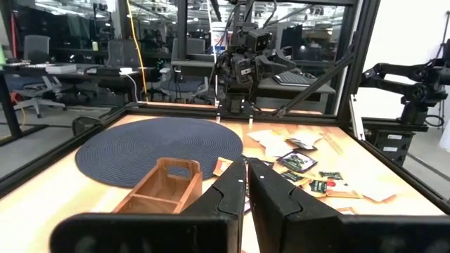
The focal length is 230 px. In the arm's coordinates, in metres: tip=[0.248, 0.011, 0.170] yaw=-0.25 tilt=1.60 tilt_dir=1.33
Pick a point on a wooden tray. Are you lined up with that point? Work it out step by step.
Wooden tray: pixel (164, 192)
Where the gripper would land if lowered straight down: below the picture
Offset right in the picture ≈ -0.102 m
Offset up in the picture ≈ 0.221 m
Picture right, in the arm's axes = (cos(yaw), sin(yaw)) = (cos(-0.25), sin(-0.25)) = (0.969, -0.247)
Picture up, in the arm's axes = (-sin(yaw), cos(yaw)) = (0.247, 0.969)
Move = offset right × picture right + offset up × picture up = -0.102 × (0.969, -0.247) + 0.221 × (0.247, 0.969) = (-0.044, 0.239) m
Target = tip + move = (0.248, 0.011) + (-0.044, 0.239) = (0.204, 0.250) m
Length of the move = √((-0.044)² + 0.239²) = 0.243 m
Lined up (within 0.02 m)? 0.243 ≥ 0.02, so no
